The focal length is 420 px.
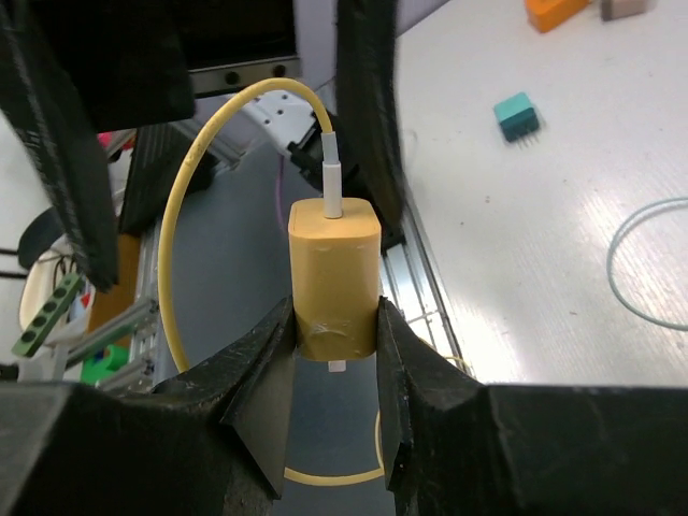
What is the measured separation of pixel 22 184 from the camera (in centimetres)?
215.9

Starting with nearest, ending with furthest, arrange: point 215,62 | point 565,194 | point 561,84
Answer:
point 215,62, point 565,194, point 561,84

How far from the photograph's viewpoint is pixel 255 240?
0.710m

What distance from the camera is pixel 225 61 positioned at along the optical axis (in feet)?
0.572

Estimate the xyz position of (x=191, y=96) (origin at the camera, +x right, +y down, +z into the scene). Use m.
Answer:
(-0.064, -0.063, 0.167)

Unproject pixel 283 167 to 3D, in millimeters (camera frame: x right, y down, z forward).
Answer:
(-121, -156, 744)

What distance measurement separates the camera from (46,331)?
1.118 meters

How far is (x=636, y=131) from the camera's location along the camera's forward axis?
43.4 cm

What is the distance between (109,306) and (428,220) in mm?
905

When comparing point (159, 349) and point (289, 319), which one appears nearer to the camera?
point (289, 319)

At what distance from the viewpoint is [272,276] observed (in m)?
0.649

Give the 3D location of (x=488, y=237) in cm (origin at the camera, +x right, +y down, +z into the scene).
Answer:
(15.5, -2.2, 48.0)

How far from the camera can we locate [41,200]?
2.190 metres

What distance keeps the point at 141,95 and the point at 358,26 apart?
0.087 metres

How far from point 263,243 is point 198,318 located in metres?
0.172

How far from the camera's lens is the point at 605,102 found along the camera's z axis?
46.6 centimetres

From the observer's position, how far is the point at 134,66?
150mm

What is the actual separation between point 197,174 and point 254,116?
1.373 ft

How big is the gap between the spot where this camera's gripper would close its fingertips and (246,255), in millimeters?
581

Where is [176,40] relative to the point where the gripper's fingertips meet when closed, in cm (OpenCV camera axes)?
(-5.7, -9.6, 0.1)

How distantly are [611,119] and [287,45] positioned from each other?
1.369ft

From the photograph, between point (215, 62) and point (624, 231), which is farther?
point (624, 231)

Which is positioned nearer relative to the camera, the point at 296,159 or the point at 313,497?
the point at 313,497

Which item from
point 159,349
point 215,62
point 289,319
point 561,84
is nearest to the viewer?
point 289,319

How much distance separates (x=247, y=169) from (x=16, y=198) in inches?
77.54

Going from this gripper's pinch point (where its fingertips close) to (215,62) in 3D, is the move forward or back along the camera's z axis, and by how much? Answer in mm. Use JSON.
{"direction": "forward", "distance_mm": 24}

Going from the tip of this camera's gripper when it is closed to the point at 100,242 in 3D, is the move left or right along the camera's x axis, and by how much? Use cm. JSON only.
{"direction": "left", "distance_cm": 6.6}
